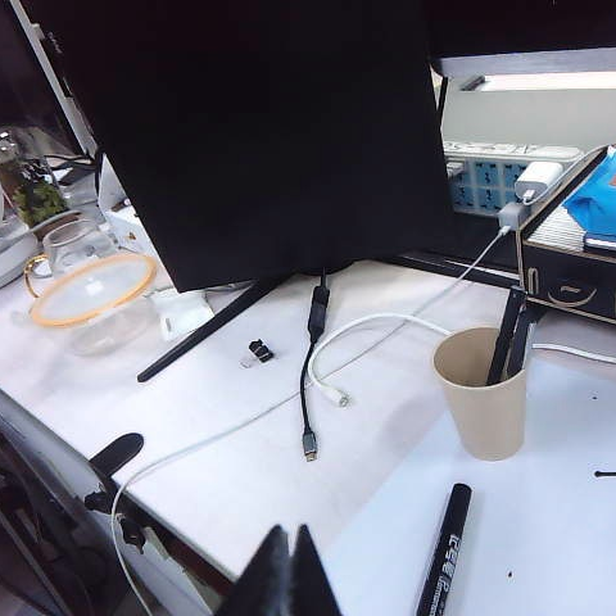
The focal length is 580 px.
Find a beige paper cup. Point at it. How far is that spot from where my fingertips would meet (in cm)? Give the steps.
Where the fingertips would meet: pixel (294, 533), depth ≈ 9.6 cm
Beige paper cup: pixel (488, 411), depth ≈ 44.5 cm
Ahead = object depth - fingertip depth = 44.5 - 9.6 = 34.9 cm
Right of the fingertips ≈ 11.5 cm
Down from the fingertips ≈ 4.3 cm
Total distance = √(ahead² + right² + down²) = √(34.9² + 11.5² + 4.3²) = 37.0 cm
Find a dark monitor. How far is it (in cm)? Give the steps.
Position in the image: (268, 134)
Edge pixels: (100, 146), (433, 98)
Size in pixels = √((433 - 100)² + (146 - 98)²) = 336 px
True size ≈ 36.0 cm
Depth = focal length · true size / size in pixels = 580 · 36.0 / 336 = 62.1 cm
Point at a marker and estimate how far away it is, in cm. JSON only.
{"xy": [439, 578], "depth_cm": 40.0}
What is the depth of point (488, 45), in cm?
52.9
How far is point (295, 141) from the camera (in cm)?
62.1
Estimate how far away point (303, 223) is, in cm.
68.4
